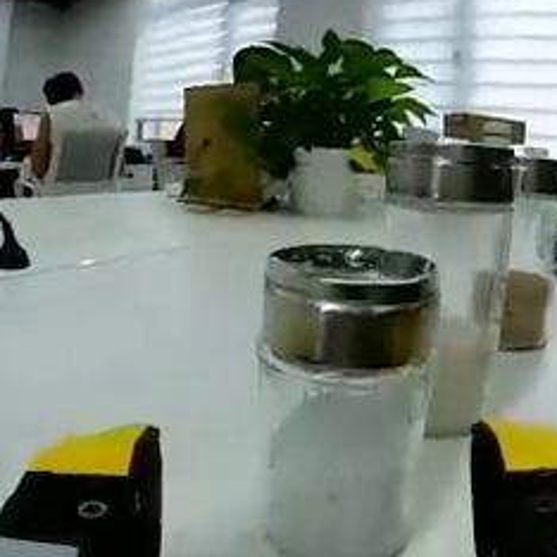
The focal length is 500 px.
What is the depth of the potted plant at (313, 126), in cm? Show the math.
Actual size ~ 31.4 cm
Edges: (256, 143), (414, 97)
Size in pixels = sqrt((414 - 256)**2 + (143 - 97)**2) = 165 px
Distance from the camera = focal length * actual size / size in pixels = 500 * 31.4 / 165 = 95.2 cm
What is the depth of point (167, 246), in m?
0.573
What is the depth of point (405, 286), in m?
0.108
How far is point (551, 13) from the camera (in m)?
2.138
